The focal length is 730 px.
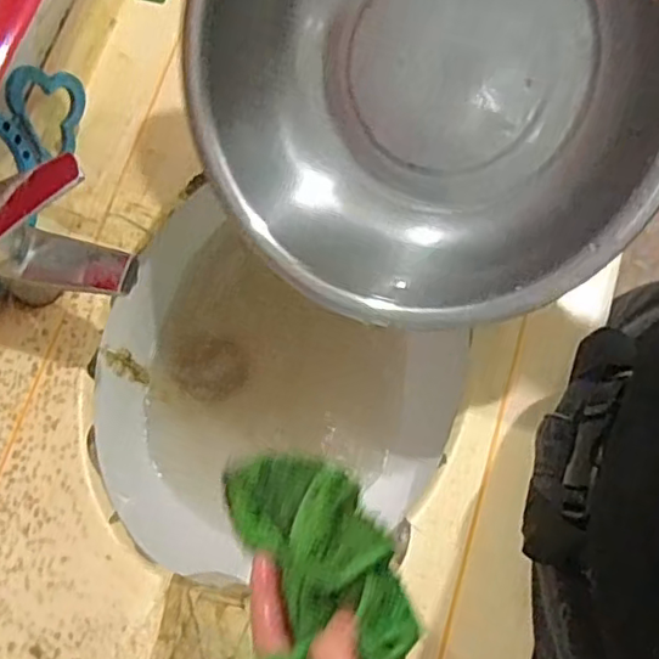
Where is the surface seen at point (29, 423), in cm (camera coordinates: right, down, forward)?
(-25.3, 7.9, 59.7)

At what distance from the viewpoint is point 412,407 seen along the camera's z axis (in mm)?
695

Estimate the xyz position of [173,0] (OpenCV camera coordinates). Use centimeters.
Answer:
(-15.7, -32.7, 72.1)

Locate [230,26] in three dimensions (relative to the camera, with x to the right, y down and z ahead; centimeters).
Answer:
(-7.7, -23.4, 56.1)

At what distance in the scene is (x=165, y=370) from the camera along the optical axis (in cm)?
75.1

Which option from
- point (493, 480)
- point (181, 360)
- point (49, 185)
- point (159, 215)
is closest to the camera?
point (49, 185)

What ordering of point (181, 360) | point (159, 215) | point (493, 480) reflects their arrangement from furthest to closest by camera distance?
1. point (181, 360)
2. point (159, 215)
3. point (493, 480)

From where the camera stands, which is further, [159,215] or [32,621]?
[159,215]

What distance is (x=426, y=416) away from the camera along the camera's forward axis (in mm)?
688

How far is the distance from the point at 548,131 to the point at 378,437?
312 millimetres

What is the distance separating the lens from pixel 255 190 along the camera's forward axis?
22.97 inches

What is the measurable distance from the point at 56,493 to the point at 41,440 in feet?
0.150

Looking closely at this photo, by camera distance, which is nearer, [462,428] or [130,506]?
[462,428]

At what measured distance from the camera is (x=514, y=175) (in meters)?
0.574

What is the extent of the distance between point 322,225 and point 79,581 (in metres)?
0.339

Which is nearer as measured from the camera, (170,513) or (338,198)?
(338,198)

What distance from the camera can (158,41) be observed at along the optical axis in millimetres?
705

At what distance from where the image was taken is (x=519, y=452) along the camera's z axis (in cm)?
57.6

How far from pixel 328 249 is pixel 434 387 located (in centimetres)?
18.7

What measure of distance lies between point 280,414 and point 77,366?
0.699ft

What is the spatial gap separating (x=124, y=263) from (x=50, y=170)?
0.084 meters

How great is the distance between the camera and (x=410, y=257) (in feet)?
1.884

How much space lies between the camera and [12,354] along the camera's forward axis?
613 mm
